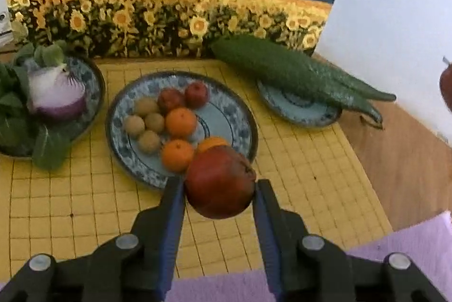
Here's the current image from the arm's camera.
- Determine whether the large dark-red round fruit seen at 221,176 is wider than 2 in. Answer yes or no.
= No.
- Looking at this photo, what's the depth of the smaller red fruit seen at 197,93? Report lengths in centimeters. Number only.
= 35.3
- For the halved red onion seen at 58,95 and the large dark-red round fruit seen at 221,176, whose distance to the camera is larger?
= halved red onion
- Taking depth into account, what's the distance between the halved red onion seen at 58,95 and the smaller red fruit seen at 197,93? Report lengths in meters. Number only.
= 0.165
